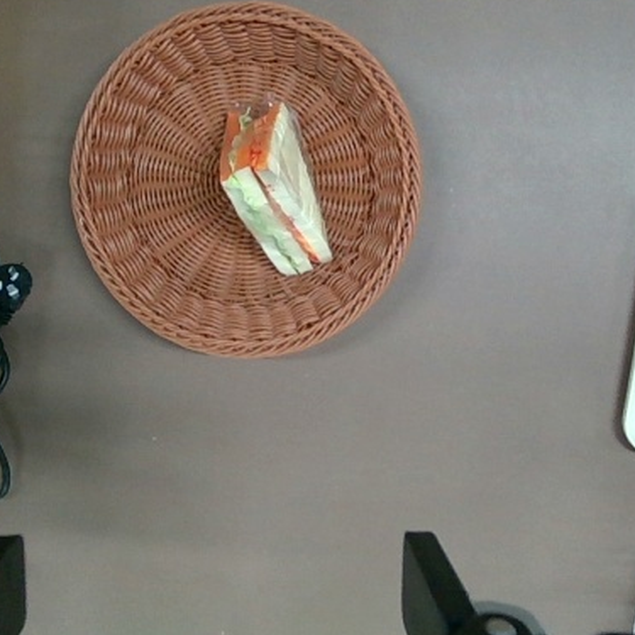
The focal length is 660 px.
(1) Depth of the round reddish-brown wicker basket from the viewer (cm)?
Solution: 59.0 cm or so.
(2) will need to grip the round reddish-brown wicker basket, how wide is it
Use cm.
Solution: Maybe 29.2 cm.
